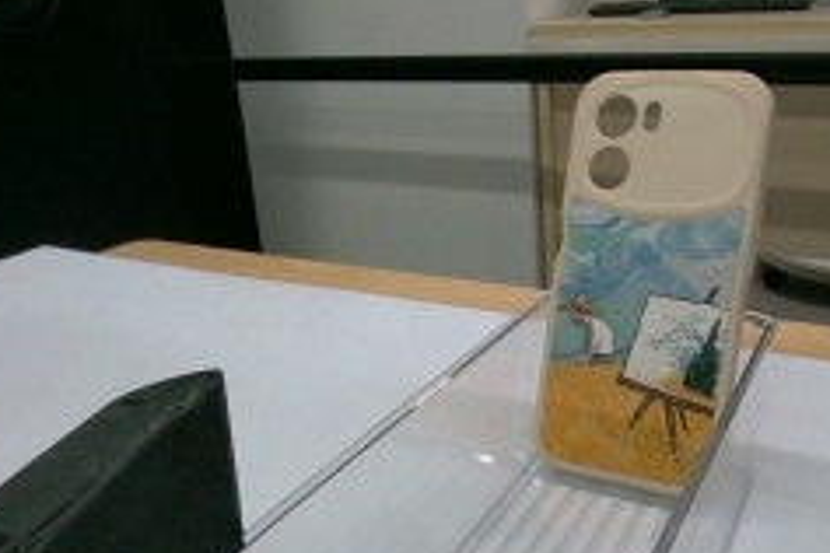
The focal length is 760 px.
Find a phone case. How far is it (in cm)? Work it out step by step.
Pixel: (656, 281)
Edges: (625, 479), (679, 70)
Apparent size = √((679 − 625)² + (479 − 70)²) = 413 px
Real size ≈ 16.5 cm
Depth = focal length × real size / apparent size = 760 × 16.5 / 413 = 30.4 cm
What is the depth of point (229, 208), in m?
1.65
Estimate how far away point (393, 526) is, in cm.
27.7
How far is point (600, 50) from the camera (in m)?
1.40
